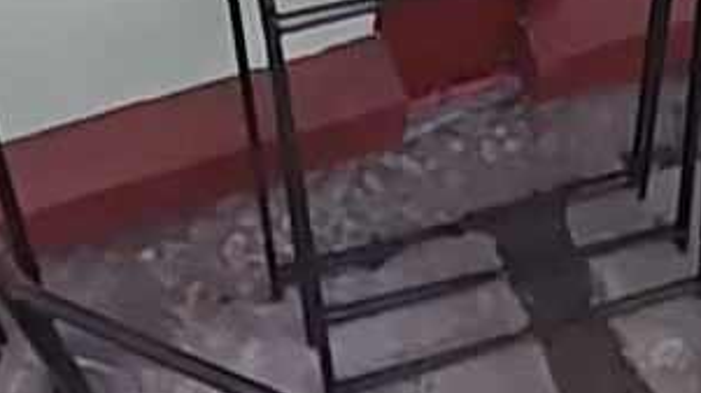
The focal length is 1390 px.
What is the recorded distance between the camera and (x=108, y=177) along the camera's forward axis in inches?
53.94

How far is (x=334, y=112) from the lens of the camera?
1.466m

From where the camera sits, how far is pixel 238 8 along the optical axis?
128.6 cm

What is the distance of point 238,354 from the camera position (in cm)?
154.3

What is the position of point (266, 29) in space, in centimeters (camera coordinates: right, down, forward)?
(-7.6, -15.2, 126.1)

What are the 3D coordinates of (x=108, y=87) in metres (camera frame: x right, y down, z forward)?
(-0.226, -0.103, 1.312)

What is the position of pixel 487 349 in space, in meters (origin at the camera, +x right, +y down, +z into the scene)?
(0.152, 0.170, 1.550)

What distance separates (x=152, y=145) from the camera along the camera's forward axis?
1374mm

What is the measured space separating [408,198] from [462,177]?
7.9cm

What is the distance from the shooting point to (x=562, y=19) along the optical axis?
158.9cm

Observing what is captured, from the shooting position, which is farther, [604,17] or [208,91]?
[604,17]

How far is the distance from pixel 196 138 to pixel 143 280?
266 mm

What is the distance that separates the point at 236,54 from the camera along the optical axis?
1335mm

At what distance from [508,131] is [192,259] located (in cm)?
41.8

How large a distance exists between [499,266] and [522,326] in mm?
81

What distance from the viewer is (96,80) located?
1303 mm

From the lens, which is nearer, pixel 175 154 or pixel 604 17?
pixel 175 154

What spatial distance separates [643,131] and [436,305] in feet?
1.008

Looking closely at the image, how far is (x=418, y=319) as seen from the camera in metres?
1.557

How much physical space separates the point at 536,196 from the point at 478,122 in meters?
0.128

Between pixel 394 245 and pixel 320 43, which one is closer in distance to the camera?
pixel 320 43
